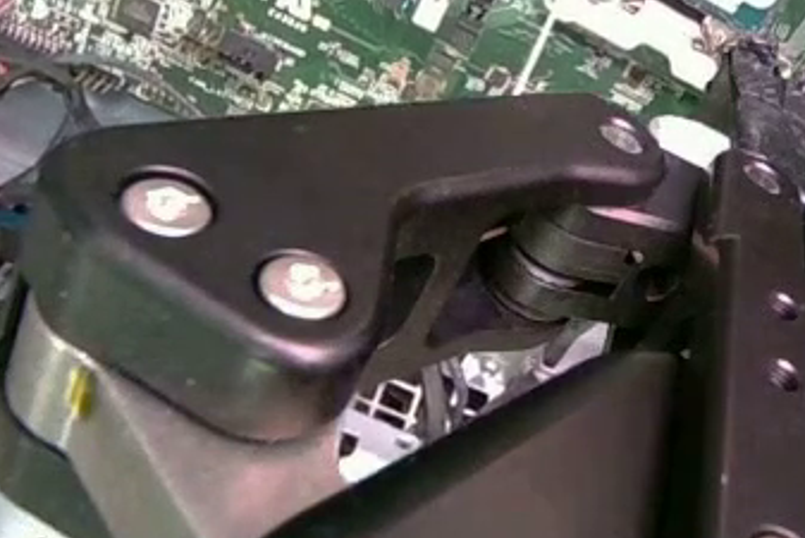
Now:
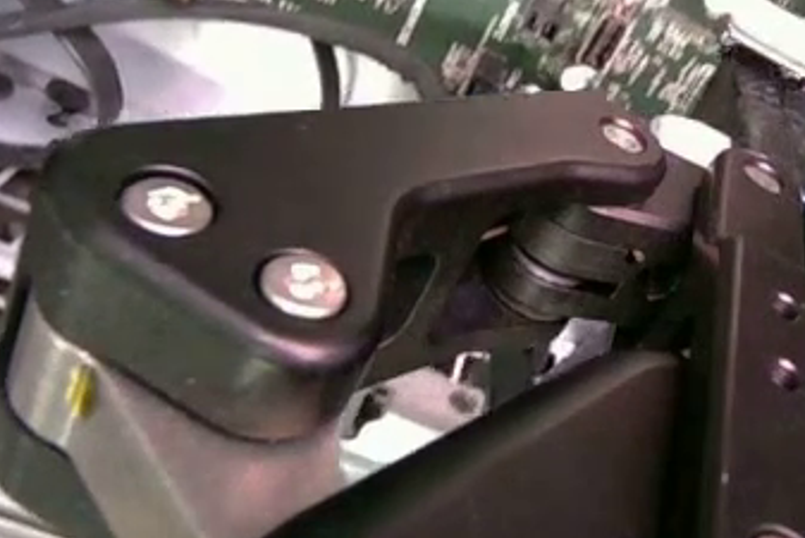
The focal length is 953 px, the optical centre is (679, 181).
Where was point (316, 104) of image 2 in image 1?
hidden
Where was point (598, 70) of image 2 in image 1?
hidden
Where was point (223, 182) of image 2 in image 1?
on the gripper
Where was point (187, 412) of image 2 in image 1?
on the gripper
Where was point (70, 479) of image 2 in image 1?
on the gripper
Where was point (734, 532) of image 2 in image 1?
on the gripper
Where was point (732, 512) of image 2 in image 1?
on the gripper
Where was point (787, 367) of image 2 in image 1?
on the gripper
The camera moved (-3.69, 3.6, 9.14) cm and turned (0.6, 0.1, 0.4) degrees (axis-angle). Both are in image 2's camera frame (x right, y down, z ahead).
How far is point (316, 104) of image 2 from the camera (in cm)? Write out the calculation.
Same point in image 1: hidden, so can't triangulate
Depth ≈ 23.1 cm
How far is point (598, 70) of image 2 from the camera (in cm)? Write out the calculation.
Same point in image 1: hidden, so can't triangulate
Depth ≈ 21.2 cm
